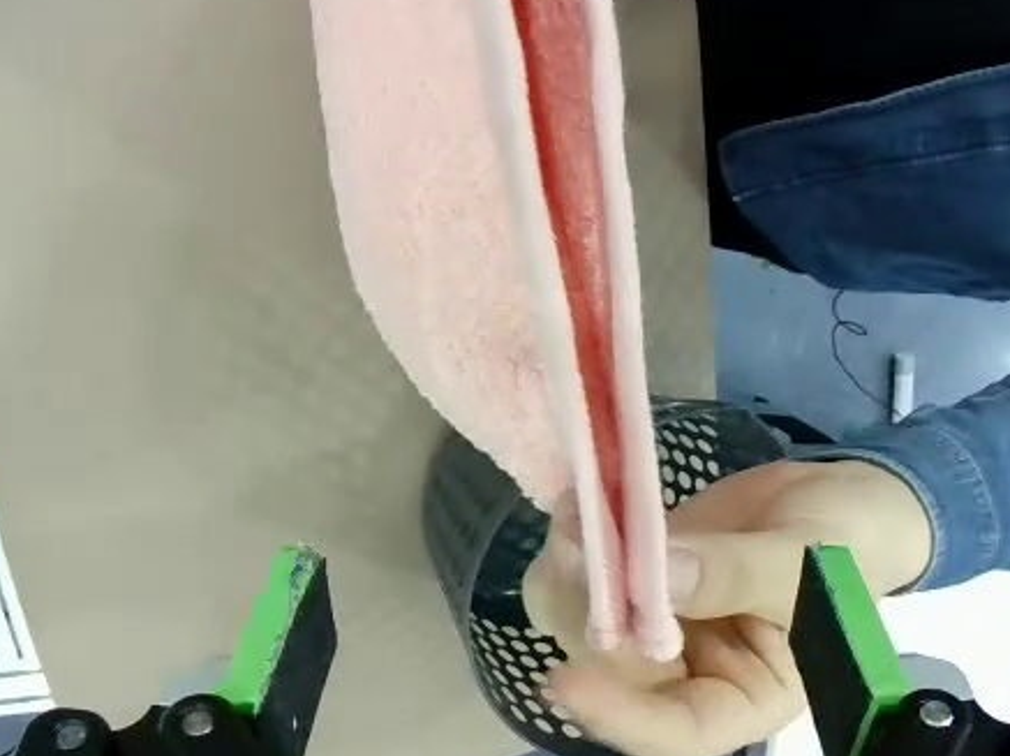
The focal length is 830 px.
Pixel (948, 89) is twenty-six centimetres above the table.
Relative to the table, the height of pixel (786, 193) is ten centimetres.
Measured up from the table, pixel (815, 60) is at fourteen centimetres.
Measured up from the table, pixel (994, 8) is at thirty centimetres.
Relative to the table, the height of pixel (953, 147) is twenty-six centimetres.
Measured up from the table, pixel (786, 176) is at eleven centimetres.
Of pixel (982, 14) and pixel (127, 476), pixel (127, 476) is lower.
